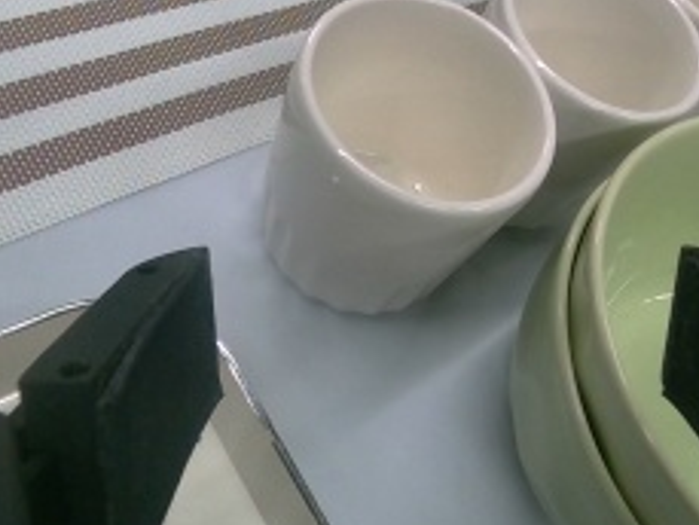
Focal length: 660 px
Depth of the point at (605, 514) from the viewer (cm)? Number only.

12.6

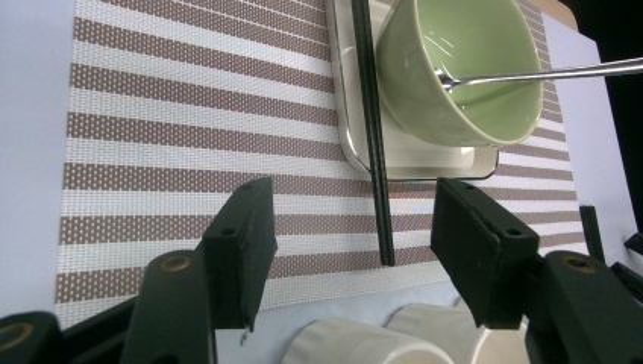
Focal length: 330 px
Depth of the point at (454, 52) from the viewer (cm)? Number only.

24.7

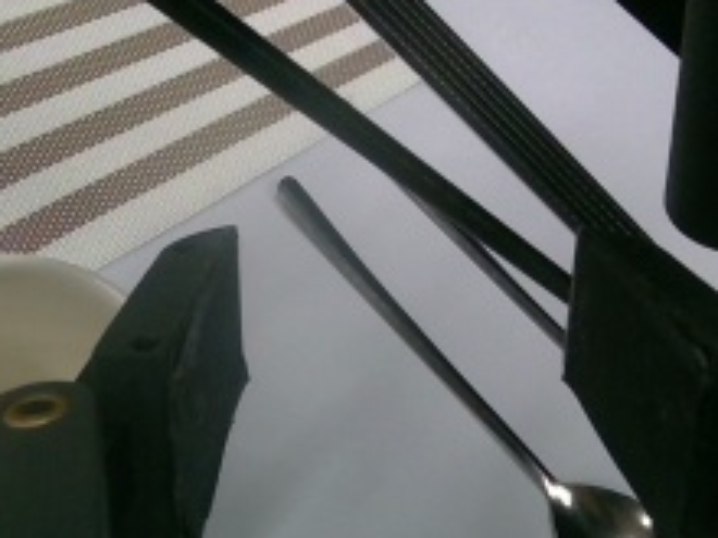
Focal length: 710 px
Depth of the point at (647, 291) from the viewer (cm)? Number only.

8.4

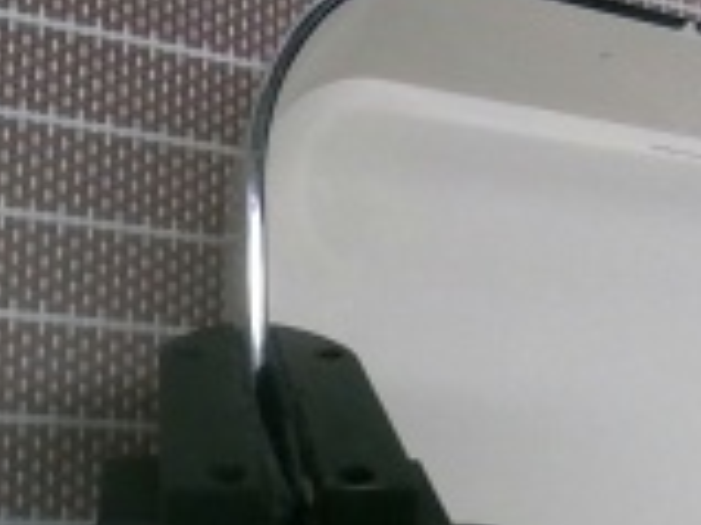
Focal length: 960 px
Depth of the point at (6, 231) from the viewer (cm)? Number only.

11.4

